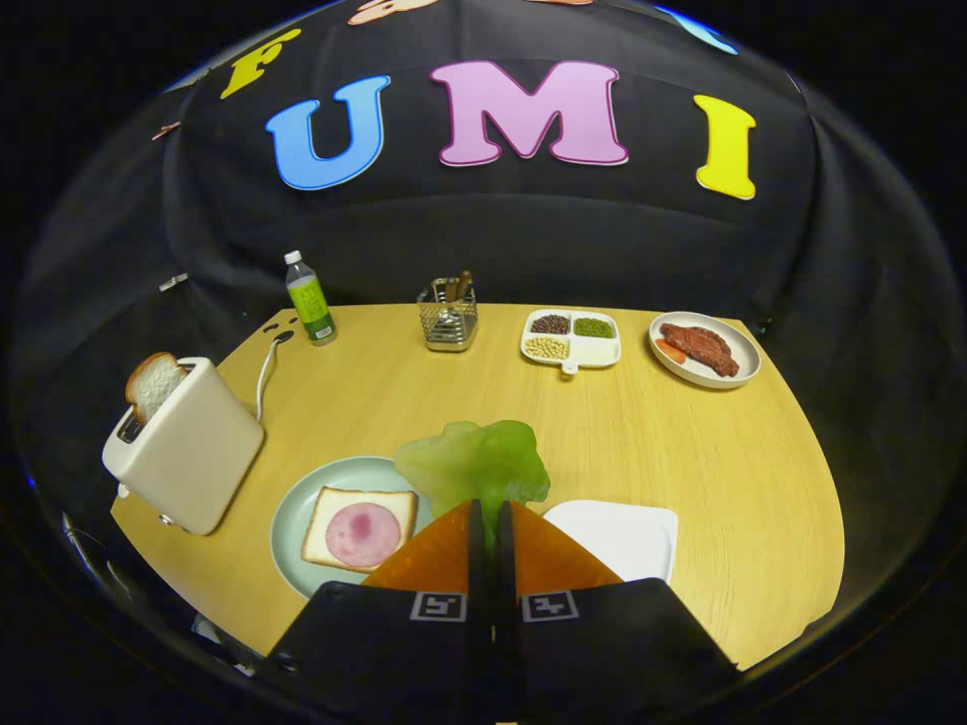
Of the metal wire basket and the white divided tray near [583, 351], the white divided tray is less tall.
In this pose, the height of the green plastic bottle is 198 mm.
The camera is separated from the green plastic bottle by 520 mm.
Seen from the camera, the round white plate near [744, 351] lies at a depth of 445 mm.
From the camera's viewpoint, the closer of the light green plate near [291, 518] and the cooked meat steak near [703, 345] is the light green plate.
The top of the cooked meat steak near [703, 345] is 52 mm above the table.
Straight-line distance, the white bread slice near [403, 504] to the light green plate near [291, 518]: 130 mm.
